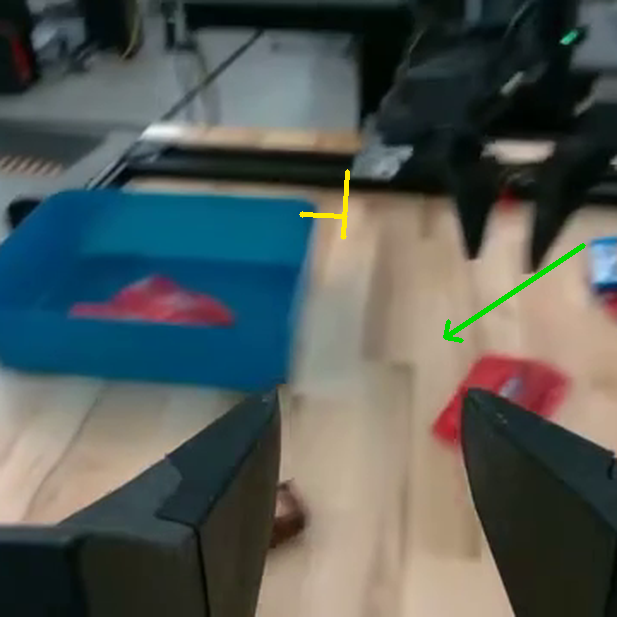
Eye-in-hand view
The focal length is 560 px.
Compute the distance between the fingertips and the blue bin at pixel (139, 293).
16.2 inches.
